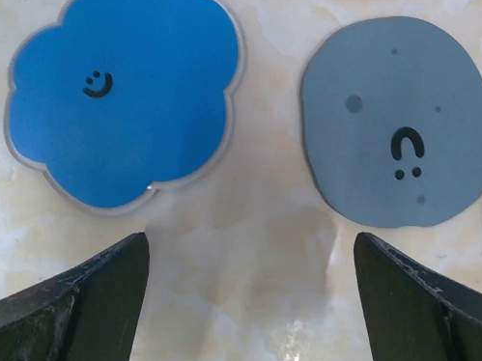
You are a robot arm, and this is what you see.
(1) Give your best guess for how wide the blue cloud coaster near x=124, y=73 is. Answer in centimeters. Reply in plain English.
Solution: From the image, the width of the blue cloud coaster near x=124, y=73 is estimated at 8.6 centimeters.
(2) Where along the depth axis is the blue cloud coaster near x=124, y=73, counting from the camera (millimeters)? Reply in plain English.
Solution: The distance from the camera to the blue cloud coaster near x=124, y=73 is 146 millimeters.
